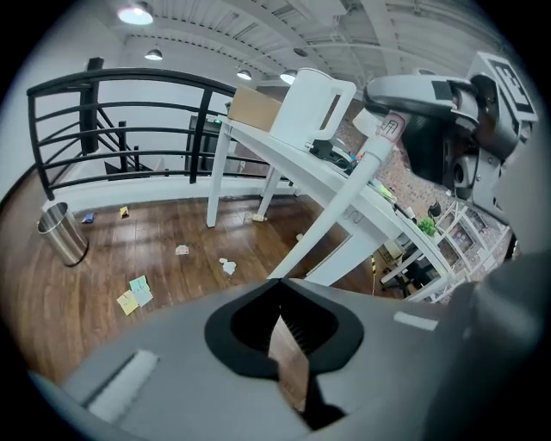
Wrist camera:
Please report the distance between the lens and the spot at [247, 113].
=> around 42.2 cm
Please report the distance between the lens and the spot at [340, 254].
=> around 25.4 cm
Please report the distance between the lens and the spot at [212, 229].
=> around 94.2 cm
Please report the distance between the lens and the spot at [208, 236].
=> around 88.2 cm
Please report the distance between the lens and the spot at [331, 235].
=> around 159.2 cm
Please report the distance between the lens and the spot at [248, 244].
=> around 98.6 cm
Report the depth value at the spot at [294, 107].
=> around 28.8 cm
